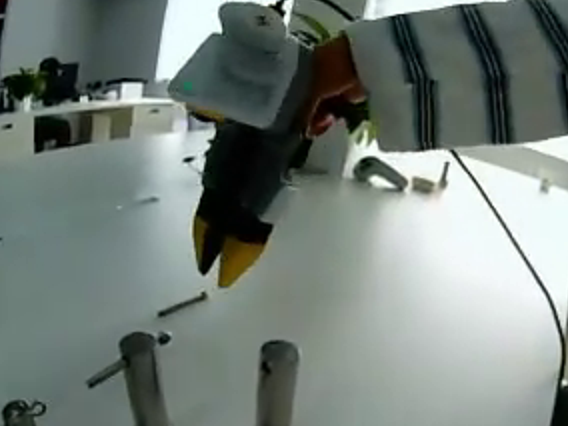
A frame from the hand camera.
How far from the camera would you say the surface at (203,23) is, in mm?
3717 millimetres
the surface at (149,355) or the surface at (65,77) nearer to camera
the surface at (149,355)
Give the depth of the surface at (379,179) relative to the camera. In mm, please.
970 millimetres
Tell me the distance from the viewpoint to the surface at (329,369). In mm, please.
279 millimetres
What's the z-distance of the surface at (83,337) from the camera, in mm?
287 millimetres
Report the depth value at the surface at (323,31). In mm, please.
871 millimetres
